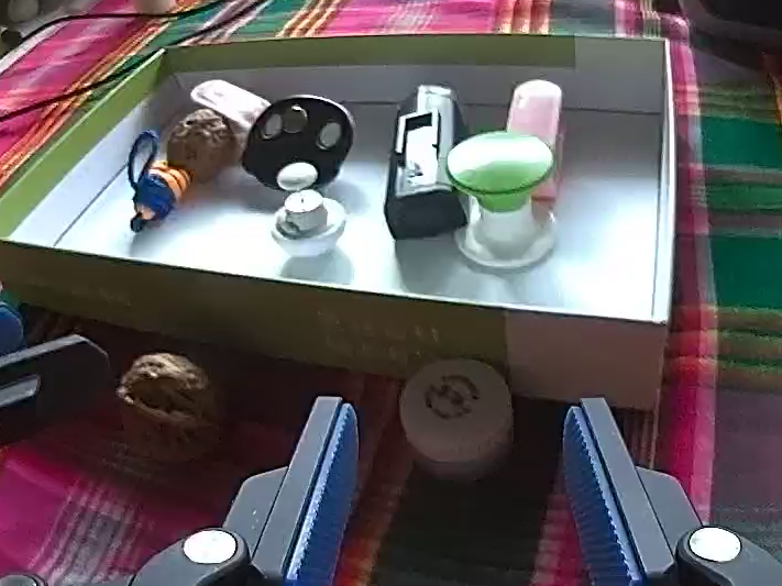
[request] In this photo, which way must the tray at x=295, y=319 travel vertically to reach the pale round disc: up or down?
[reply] Down.
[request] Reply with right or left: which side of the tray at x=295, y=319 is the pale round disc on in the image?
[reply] Right.
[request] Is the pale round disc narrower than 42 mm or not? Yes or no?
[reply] Yes.
